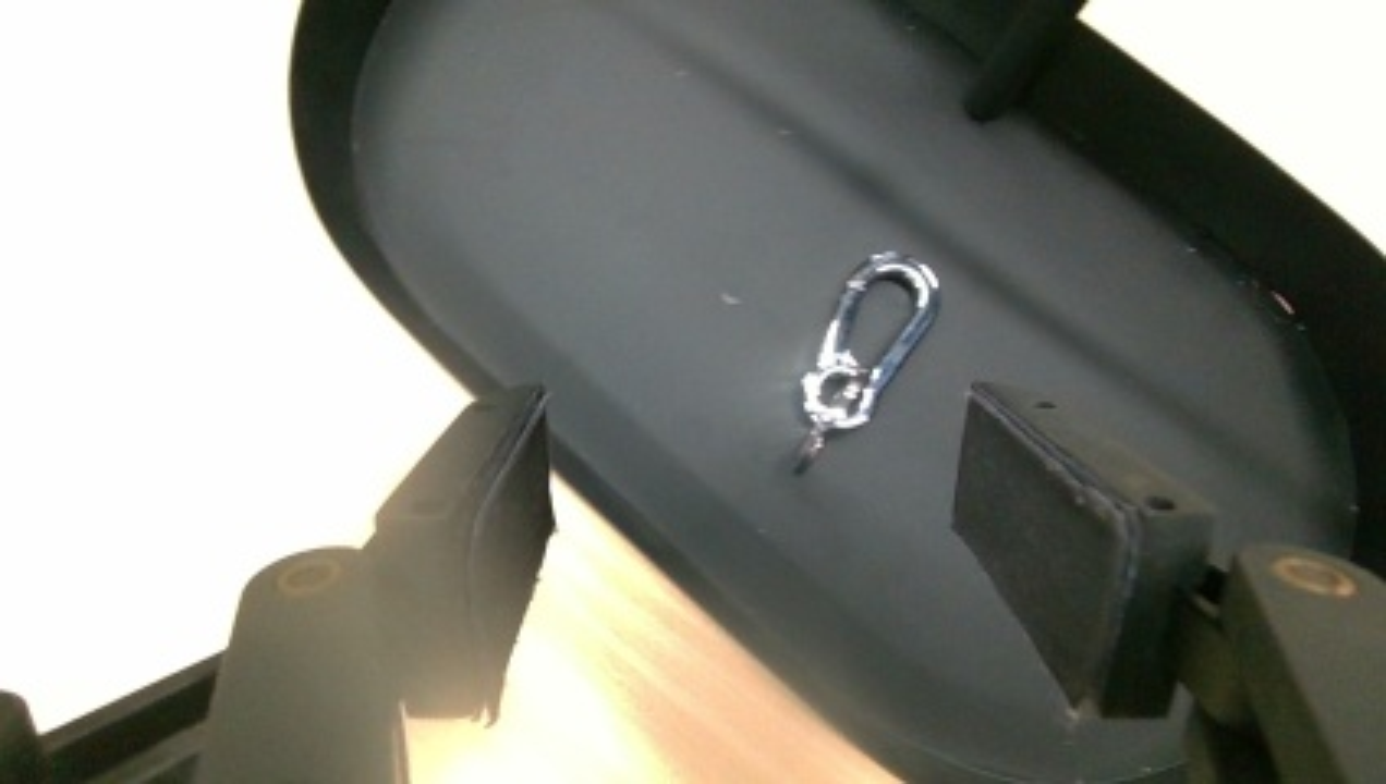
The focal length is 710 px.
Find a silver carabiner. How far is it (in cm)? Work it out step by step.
Position in the image: (845, 387)
Edges: (803, 472), (910, 259)
Span in the image = sqrt((910 - 803)**2 + (472 - 259)**2) = 238 px
Physical span ~ 6.2 cm
Depth = focal length * physical span / span in the image = 710 * 6.2 / 238 = 18.5 cm
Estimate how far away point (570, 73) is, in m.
0.197
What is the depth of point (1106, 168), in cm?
18.5
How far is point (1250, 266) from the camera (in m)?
0.179
